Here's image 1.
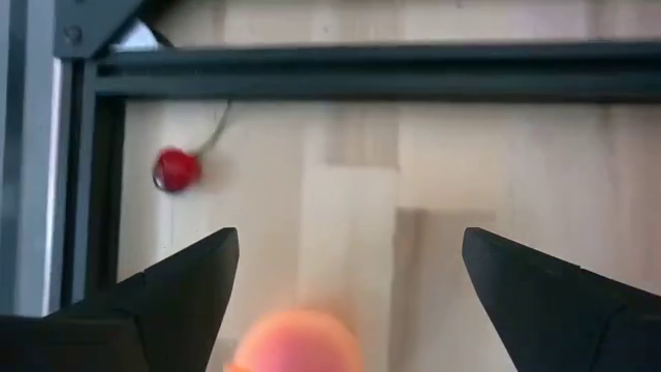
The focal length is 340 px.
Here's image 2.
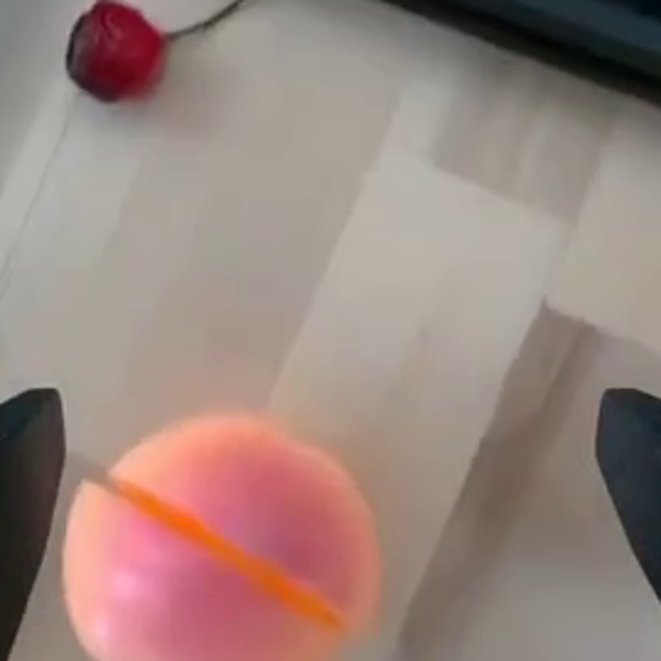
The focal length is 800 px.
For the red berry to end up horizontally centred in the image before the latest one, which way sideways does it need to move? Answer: right
